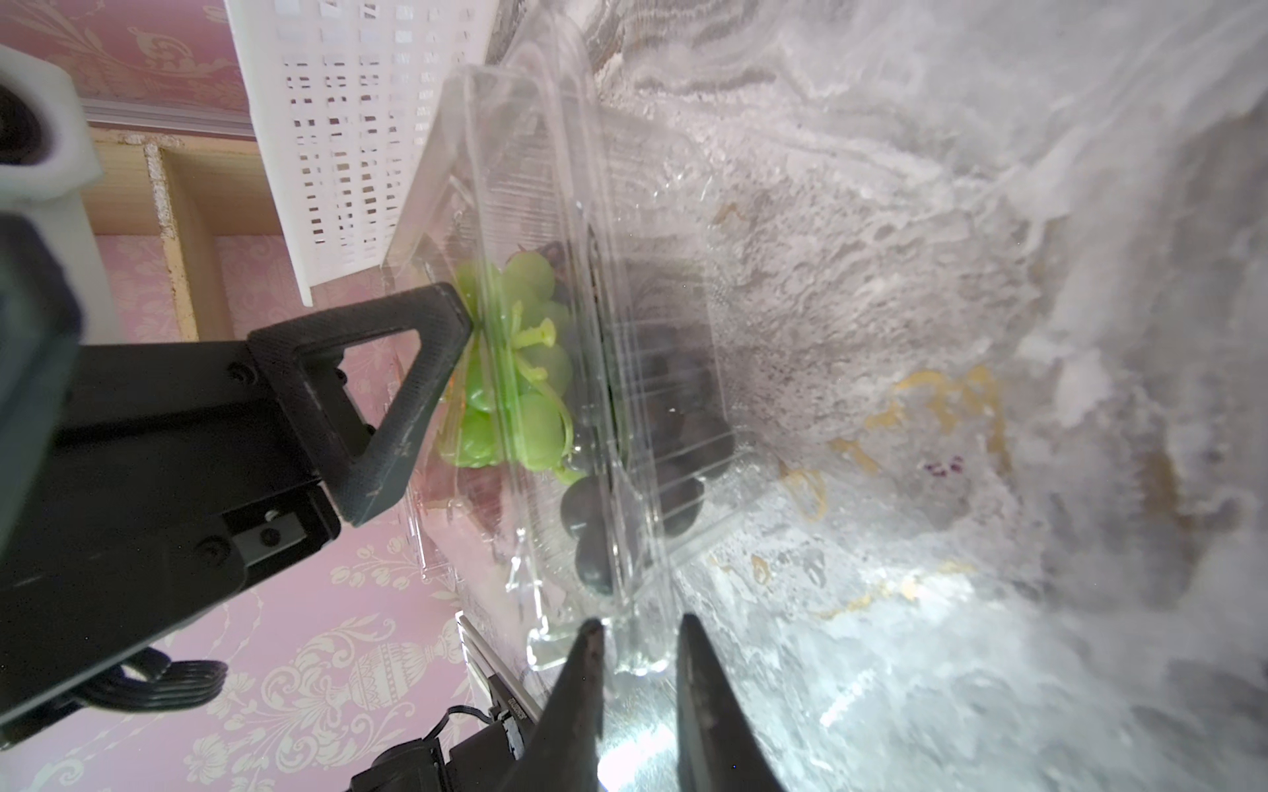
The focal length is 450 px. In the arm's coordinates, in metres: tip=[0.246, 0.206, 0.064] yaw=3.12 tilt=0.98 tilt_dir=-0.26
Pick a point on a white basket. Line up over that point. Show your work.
White basket: pixel (345, 64)
Going straight down, the gripper lands at: (800, 550)
Offset right in the image ≈ -0.185 m
Offset up in the image ≈ 0.148 m
Image right, in the arm's axes = (cos(yaw), sin(yaw)) = (cos(3.12), sin(3.12)) = (-1.000, 0.022)
Image up, in the arm's axes = (-sin(yaw), cos(yaw)) = (-0.022, -1.000)
Move = offset right × image right + offset up × image up = -0.185 × (-1.000, 0.022) + 0.148 × (-0.022, -1.000) = (0.182, -0.152) m
Target = tip + move = (0.246, 0.206) + (0.182, -0.152) = (0.428, 0.054) m
Length of the move = √(0.182² + (-0.152)²) = 0.237 m
Lined up already (within 0.02 m)? 0.237 ≥ 0.02, so no
